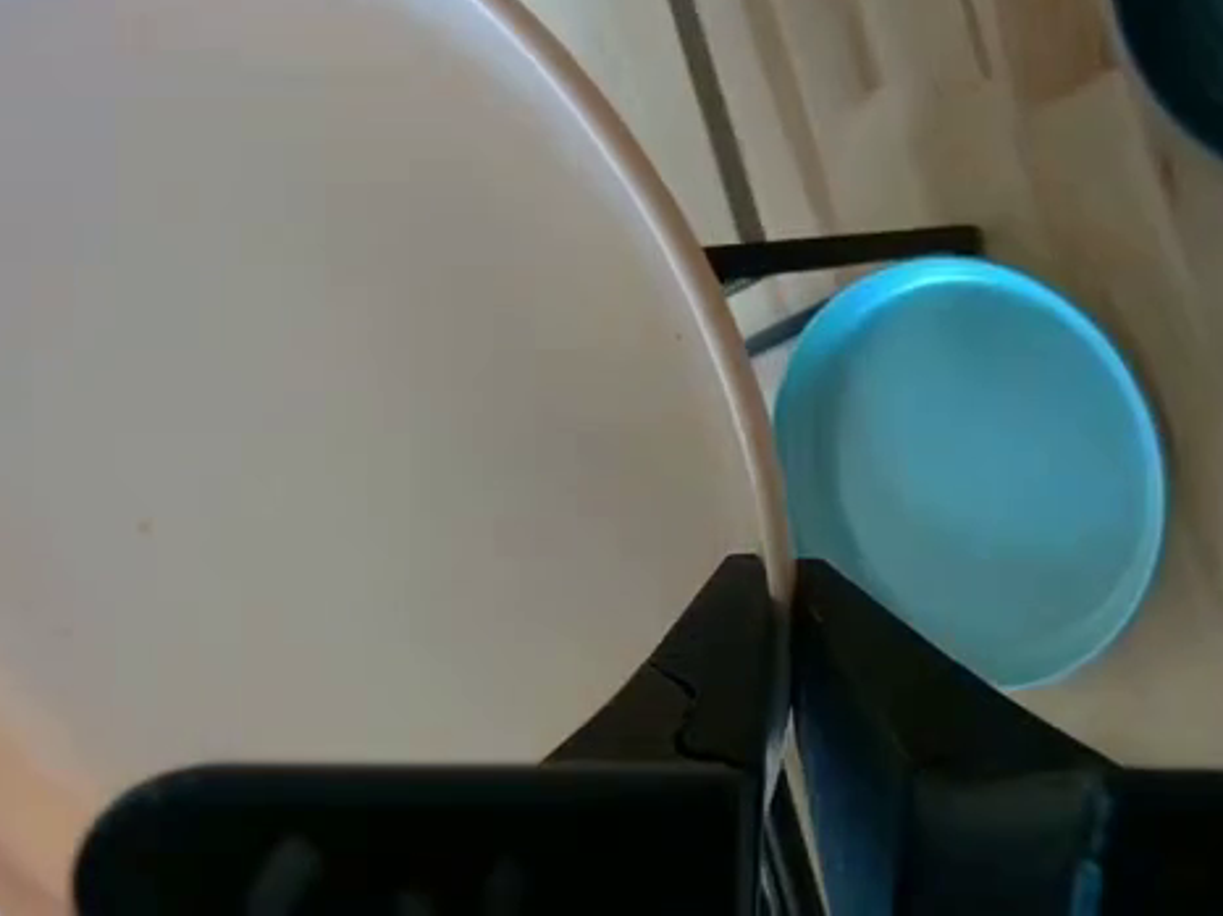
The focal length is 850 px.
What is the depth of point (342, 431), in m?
0.134
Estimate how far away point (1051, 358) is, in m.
0.340
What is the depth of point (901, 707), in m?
0.067
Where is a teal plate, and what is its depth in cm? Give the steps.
Position in the image: (961, 416)
Edges: (804, 337), (1151, 578)
Size in the image = √((1151 − 804)² + (578 − 337)²) = 422 px
True size ≈ 18.2 cm
Distance = focal length × true size / size in the image = 850 × 18.2 / 422 = 36.7 cm
